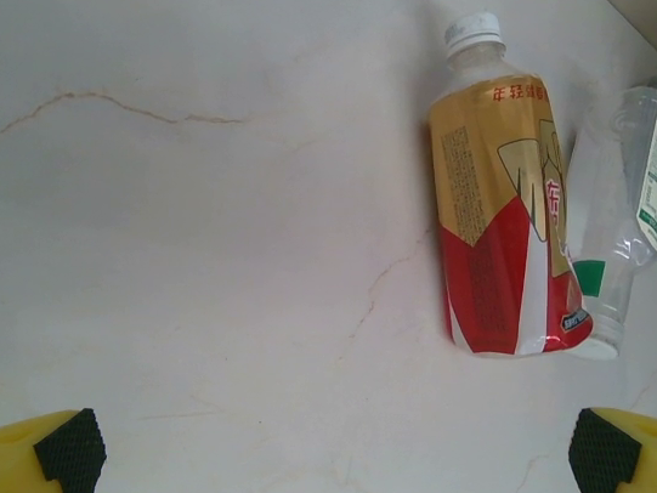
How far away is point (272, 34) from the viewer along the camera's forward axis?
22.7 centimetres

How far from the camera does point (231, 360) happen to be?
7.47 inches

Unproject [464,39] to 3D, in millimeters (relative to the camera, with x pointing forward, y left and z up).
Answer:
(262, -74, 113)

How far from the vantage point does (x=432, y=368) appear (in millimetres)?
258

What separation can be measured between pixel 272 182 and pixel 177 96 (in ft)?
0.17

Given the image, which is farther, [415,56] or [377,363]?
[415,56]

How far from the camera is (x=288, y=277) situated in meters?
0.21

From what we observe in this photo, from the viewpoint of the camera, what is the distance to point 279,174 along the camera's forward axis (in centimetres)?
21.8

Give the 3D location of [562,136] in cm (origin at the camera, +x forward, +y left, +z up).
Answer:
(39.2, -19.2, 9.0)

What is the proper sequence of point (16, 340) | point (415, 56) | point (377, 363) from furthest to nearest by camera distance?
point (415, 56), point (377, 363), point (16, 340)

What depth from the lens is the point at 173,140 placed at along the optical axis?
19.0cm

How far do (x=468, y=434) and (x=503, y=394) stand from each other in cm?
4.1

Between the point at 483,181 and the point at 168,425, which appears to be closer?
the point at 168,425

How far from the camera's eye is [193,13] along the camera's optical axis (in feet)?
0.67

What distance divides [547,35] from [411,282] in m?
0.28

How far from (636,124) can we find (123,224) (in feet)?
1.17

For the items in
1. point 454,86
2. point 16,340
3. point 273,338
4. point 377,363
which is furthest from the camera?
point 454,86

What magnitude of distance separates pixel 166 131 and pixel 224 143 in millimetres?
24

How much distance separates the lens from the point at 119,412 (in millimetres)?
162

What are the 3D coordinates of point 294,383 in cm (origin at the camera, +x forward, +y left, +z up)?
(20.5, 1.5, -5.9)

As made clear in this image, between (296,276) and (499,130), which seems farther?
(499,130)

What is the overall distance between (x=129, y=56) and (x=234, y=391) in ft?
0.45

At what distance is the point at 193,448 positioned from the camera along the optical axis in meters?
0.17
